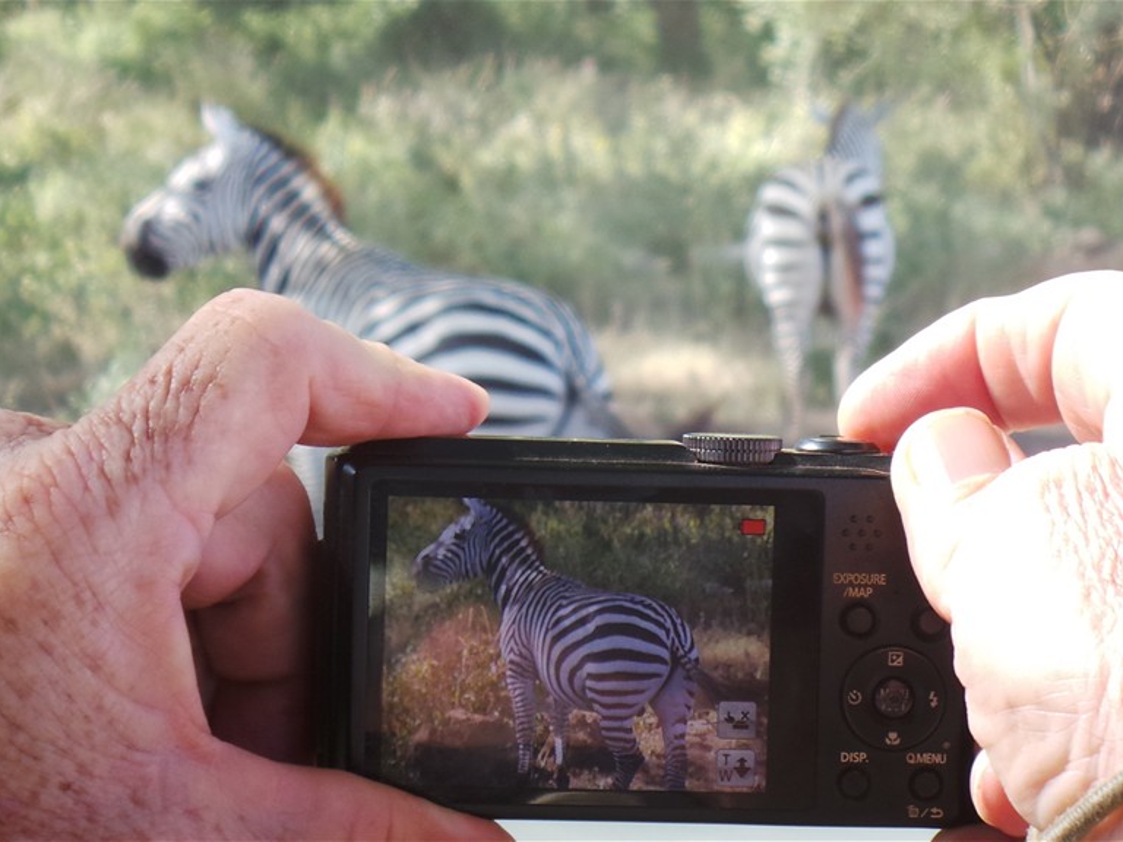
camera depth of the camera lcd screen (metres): 0.333
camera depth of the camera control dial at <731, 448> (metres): 0.344
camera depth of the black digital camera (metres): 0.340
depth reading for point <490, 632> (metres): 0.337
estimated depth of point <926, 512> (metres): 0.324
